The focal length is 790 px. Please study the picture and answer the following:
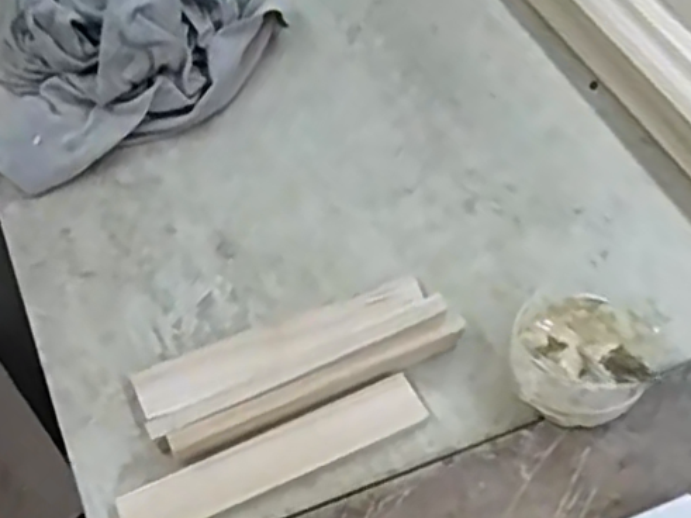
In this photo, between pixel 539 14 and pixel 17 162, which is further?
pixel 539 14

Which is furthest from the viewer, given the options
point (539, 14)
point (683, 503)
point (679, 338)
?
point (539, 14)

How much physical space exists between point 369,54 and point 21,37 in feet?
0.684

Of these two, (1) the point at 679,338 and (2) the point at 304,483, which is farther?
(1) the point at 679,338

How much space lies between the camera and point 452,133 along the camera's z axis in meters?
0.488

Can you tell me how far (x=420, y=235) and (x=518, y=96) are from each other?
0.116 metres

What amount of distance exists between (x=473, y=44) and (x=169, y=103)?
0.190 m

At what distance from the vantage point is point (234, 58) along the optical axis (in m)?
0.480

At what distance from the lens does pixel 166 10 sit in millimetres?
443

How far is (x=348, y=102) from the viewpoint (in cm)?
49.1

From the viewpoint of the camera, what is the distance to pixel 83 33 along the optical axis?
0.455 m

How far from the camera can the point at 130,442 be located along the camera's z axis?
1.257ft

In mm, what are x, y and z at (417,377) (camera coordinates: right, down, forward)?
(36, 62, 410)

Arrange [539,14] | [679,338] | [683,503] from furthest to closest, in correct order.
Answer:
[539,14], [679,338], [683,503]

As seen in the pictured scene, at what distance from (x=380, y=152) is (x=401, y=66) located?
0.064 meters

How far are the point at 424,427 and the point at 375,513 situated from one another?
54 millimetres

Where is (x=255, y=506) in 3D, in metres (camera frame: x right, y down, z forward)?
(-0.044, 0.120, 0.370)

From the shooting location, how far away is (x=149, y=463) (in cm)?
37.7

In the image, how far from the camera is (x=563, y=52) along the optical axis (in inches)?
20.31

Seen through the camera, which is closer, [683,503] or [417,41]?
[683,503]

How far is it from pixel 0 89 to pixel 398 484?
0.330 metres

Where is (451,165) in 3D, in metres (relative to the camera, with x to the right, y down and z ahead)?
(0.059, -0.052, 0.475)

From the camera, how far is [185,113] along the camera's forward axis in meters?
0.468
